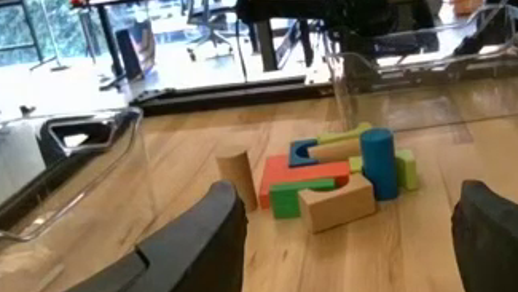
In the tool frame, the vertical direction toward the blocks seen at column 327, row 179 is down.
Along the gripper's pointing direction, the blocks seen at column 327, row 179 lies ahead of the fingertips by 0.299 metres.
